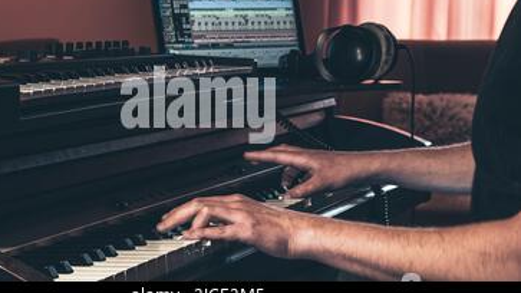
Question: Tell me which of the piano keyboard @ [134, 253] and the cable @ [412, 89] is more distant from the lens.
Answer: The cable.

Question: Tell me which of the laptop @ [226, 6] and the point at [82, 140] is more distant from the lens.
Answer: The laptop @ [226, 6].

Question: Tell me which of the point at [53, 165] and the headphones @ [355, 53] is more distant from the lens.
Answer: The headphones @ [355, 53].

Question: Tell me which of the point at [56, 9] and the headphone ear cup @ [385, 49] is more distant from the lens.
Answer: The point at [56, 9].

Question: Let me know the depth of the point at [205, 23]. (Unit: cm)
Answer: Approx. 303.2 centimeters.

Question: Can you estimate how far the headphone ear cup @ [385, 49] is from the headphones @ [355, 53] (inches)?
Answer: Approx. 2.3 inches.

